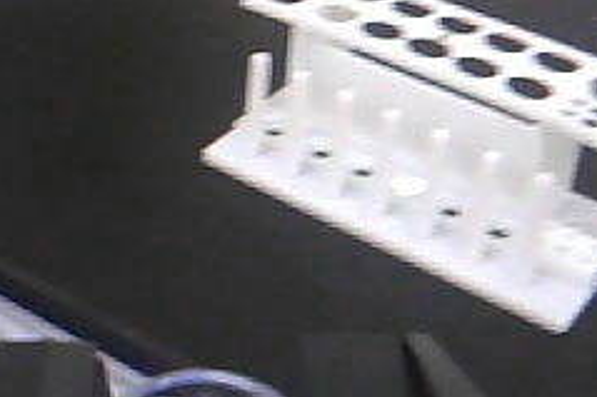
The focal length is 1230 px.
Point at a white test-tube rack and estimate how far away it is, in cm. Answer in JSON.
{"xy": [428, 126], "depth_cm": 64.2}
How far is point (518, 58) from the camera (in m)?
0.629
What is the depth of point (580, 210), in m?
0.660
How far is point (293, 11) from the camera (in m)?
0.663
